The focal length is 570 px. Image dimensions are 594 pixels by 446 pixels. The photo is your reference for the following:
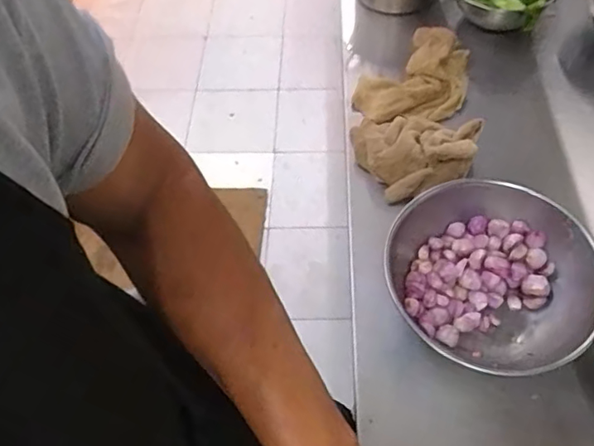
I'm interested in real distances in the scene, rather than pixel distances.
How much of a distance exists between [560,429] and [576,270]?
165 millimetres

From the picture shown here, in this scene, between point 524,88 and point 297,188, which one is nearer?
point 524,88

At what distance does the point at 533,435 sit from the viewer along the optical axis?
56.6cm

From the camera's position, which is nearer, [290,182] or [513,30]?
[513,30]

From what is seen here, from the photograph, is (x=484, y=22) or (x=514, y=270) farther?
(x=484, y=22)

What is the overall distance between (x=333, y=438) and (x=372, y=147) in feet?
1.379

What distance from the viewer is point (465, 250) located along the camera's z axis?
0.628 m

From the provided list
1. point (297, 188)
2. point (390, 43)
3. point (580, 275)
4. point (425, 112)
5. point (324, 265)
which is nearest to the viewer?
point (580, 275)

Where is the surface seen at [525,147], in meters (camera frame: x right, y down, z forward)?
(0.351, -0.116, 0.852)

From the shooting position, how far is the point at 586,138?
81.2 cm

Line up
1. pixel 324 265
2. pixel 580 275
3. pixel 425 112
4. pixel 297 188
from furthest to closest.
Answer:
pixel 297 188, pixel 324 265, pixel 425 112, pixel 580 275

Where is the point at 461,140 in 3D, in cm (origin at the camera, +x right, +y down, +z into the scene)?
(20.4, -10.2, 69.4)

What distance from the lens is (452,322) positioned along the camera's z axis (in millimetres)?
600

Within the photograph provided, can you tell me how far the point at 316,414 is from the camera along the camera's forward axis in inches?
16.18

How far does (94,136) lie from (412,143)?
0.462 m

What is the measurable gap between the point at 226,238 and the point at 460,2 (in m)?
0.647

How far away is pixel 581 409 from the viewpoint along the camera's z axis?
53.6cm

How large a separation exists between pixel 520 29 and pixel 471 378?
0.544m

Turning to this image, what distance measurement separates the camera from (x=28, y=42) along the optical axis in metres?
0.270

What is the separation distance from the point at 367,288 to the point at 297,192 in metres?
1.251

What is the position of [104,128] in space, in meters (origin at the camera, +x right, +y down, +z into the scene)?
(-0.113, -0.056, 0.342)

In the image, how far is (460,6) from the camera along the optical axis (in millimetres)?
888

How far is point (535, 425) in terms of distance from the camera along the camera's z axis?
0.564 metres
